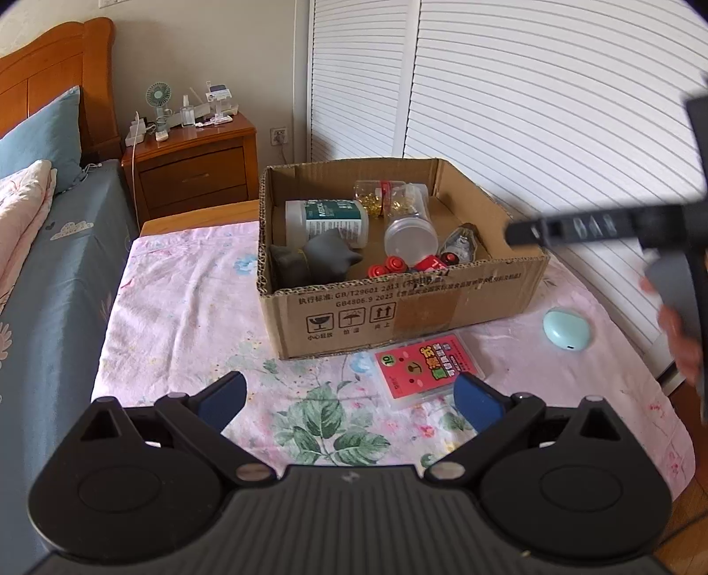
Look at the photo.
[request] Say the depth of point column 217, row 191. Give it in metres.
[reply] 1.06 metres.
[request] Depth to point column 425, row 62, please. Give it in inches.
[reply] 24 inches.
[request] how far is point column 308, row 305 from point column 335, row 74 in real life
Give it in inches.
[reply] 46 inches.
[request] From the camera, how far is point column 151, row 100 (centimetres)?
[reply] 88 centimetres.
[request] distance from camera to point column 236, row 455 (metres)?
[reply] 0.07 metres.
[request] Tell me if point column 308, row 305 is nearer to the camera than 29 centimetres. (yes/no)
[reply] Yes.
